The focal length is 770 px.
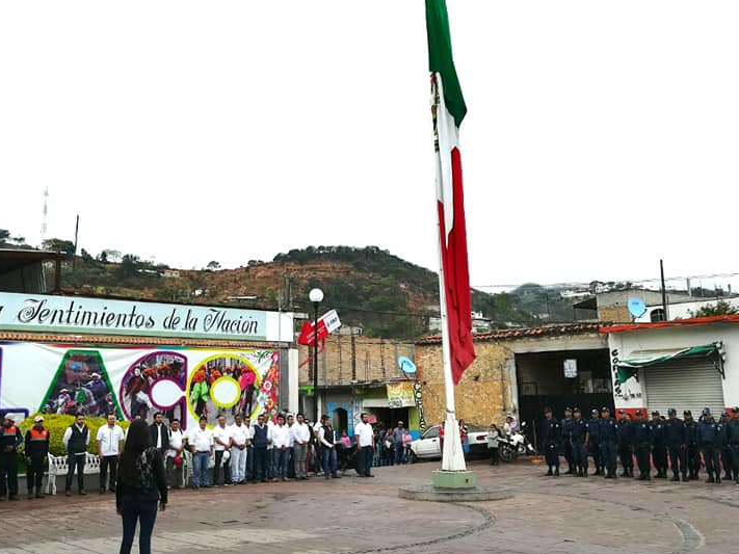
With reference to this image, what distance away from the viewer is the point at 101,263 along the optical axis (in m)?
54.4

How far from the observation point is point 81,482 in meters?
17.1

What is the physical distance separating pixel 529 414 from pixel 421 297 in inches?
1826

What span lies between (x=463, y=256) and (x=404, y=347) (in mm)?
26776

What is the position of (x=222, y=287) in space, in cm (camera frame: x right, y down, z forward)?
(-1347, 96, 7025)

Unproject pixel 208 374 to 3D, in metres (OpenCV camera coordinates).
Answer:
(-4.37, 2.65, 20.78)

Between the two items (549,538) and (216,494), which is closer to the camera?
(549,538)

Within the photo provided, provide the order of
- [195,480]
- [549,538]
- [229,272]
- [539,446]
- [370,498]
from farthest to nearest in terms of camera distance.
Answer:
[229,272] > [539,446] > [195,480] > [370,498] > [549,538]

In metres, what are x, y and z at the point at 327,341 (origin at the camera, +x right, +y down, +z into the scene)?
(-2.19, 3.38, 40.37)

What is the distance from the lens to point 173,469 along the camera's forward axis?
60.9ft

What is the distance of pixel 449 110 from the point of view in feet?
51.9

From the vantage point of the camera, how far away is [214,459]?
1896 cm

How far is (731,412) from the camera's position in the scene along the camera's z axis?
18.2 m

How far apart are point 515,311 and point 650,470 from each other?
1857 inches

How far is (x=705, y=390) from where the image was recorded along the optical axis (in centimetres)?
2380

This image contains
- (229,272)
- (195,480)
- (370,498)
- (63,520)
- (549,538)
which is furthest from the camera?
(229,272)

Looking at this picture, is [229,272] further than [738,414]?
Yes

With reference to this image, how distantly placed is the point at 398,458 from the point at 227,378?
8.46m

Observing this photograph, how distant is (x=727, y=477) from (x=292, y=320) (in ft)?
39.4

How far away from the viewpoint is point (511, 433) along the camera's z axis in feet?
85.0

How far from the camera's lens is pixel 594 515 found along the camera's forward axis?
12.2m

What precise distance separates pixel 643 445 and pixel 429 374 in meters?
14.4

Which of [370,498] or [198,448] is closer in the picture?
[370,498]
